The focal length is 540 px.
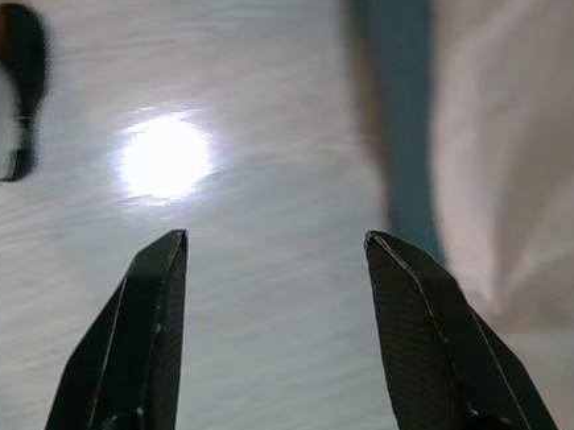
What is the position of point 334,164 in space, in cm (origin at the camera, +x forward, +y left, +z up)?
(69.3, -5.8, 6.6)

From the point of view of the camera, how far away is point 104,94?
0.592 m

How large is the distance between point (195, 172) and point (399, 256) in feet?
1.830

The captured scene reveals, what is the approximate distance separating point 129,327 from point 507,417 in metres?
0.051

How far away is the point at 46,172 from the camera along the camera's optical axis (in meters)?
0.582

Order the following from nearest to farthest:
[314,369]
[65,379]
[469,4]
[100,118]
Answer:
1. [65,379]
2. [469,4]
3. [100,118]
4. [314,369]

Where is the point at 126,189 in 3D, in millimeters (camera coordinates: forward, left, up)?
(620, 192, 31)

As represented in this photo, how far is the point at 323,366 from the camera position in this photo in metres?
0.830

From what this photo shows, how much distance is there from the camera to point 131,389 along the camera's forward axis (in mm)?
69

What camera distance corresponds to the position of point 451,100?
35.5 cm

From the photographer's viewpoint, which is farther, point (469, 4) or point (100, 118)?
point (100, 118)

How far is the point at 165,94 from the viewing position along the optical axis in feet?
2.004

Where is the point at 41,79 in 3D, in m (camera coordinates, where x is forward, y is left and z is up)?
(0.539, 0.261, 0.144)

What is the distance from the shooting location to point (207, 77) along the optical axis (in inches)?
24.62

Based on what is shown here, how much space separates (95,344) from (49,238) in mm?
590

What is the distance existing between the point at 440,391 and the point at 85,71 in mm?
594

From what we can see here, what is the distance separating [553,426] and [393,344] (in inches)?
1.13

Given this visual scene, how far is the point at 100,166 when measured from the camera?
23.66 inches

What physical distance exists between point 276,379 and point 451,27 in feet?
1.990

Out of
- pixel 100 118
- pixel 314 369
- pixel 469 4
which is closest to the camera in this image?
pixel 469 4

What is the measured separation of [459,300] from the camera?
0.086 m

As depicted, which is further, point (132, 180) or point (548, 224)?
point (132, 180)

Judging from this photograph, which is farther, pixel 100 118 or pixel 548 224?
pixel 100 118
